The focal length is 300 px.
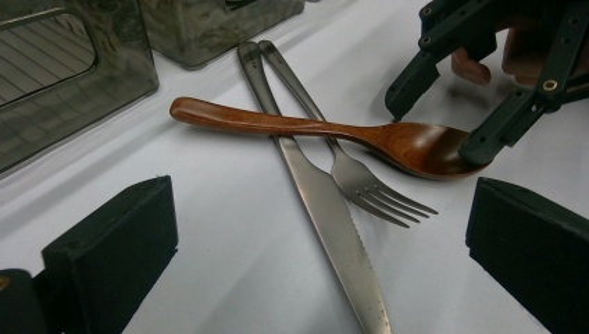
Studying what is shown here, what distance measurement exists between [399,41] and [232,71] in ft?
0.536

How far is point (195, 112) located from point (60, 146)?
0.245 ft

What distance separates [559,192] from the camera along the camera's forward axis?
17.9 centimetres

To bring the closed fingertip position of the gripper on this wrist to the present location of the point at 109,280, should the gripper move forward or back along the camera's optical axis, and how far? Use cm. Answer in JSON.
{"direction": "back", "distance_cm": 5.2}

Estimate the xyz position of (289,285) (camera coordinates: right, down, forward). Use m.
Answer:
(-0.002, 0.051, 0.129)

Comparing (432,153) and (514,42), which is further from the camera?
(514,42)

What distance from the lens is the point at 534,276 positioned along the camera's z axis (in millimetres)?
64

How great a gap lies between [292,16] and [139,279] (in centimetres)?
27.3

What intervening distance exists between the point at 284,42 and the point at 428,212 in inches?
7.21

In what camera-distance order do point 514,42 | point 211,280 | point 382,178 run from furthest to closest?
point 514,42, point 382,178, point 211,280

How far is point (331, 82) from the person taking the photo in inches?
8.97

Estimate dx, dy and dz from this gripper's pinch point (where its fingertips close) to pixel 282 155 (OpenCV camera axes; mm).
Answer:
(-16, -14, 58)

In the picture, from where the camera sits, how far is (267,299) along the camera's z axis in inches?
4.91

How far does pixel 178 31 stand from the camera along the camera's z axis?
19.4 cm

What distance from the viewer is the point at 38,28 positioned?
22.3 cm

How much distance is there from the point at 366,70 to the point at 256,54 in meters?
0.089

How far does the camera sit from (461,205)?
0.545 feet

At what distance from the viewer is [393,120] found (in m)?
0.208

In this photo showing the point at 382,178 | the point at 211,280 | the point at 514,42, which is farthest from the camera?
the point at 514,42

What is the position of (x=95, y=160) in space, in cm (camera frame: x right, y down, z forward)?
(-10.7, -0.3, 16.1)

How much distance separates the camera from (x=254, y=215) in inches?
5.88

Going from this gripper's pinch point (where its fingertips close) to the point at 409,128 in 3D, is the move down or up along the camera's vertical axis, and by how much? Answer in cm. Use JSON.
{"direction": "up", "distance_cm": 3.0}

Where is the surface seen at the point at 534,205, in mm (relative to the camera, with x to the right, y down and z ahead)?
(53, 8, 66)

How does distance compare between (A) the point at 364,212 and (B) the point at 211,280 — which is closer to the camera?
(B) the point at 211,280

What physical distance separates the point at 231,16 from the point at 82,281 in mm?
207

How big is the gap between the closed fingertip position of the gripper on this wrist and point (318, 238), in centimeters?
4.1

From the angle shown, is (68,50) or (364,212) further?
(68,50)
